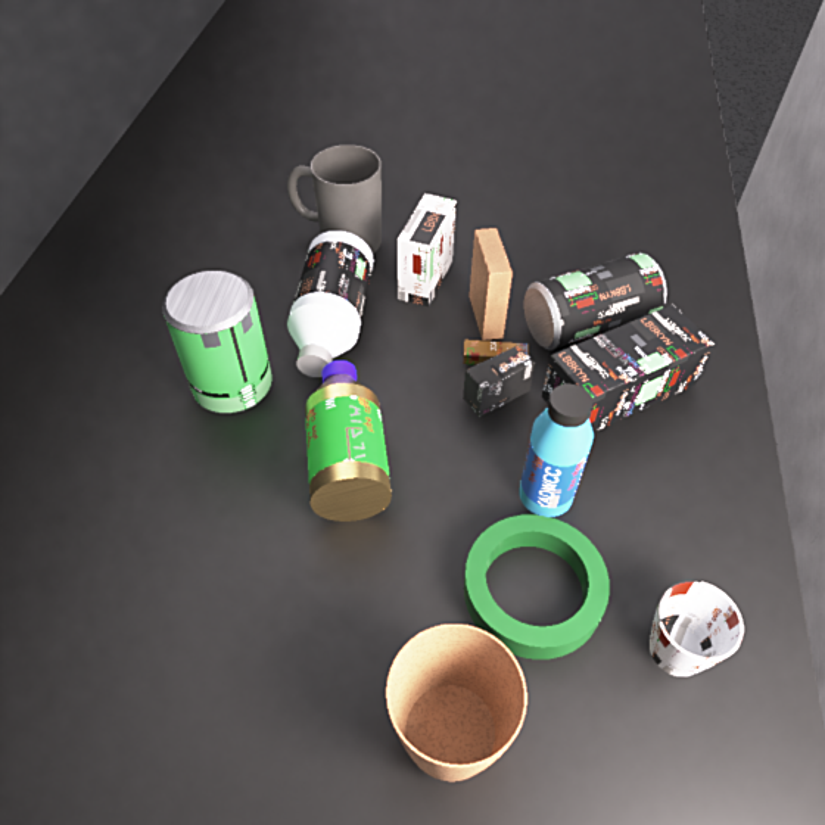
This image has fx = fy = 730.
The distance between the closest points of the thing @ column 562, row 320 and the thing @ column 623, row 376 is 1.8cm.
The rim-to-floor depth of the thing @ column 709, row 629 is 5.4cm.
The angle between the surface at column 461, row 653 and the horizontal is 83 deg.
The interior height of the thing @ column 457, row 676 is 8.1cm.
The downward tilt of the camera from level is 52 deg.
